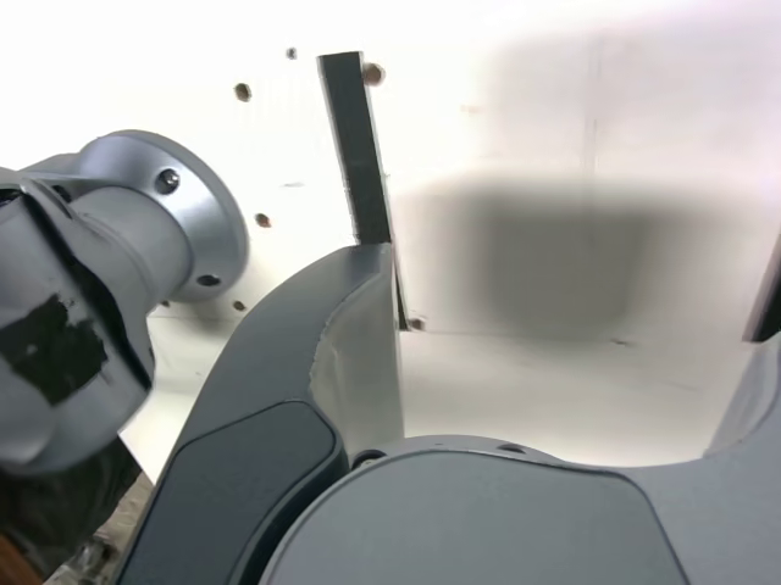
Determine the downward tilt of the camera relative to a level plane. roughly 51 degrees
